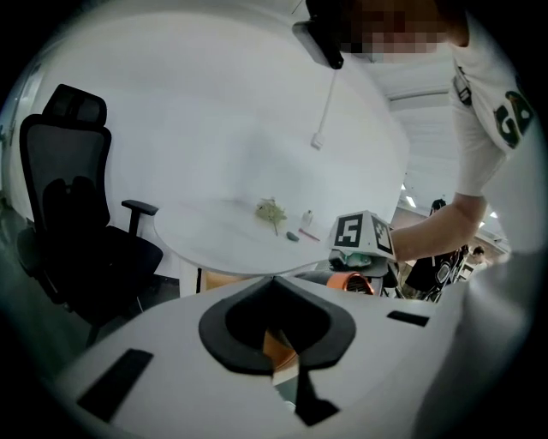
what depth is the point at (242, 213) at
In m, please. Roughly 0.534 m.
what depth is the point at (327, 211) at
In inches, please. Looks like 37.0 in.
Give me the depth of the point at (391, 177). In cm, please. Close to 117.6 cm.
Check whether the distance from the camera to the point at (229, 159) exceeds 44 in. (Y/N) N
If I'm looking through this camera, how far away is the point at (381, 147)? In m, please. I'd say 0.960 m.
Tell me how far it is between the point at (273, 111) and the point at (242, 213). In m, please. Roughly 0.572 m in a straight line.
